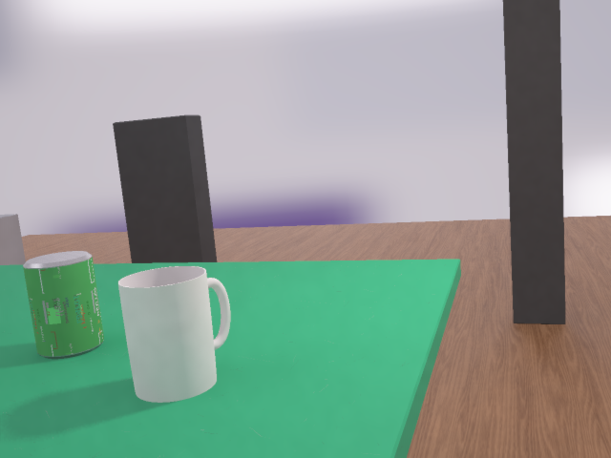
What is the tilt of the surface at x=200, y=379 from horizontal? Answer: 88°
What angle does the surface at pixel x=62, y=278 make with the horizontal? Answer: 90°
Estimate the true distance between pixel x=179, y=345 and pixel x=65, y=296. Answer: 204 mm
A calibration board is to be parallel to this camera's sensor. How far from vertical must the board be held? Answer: 9°
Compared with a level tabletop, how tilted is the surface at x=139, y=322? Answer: 89°
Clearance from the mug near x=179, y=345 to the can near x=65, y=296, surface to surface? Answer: 124 mm
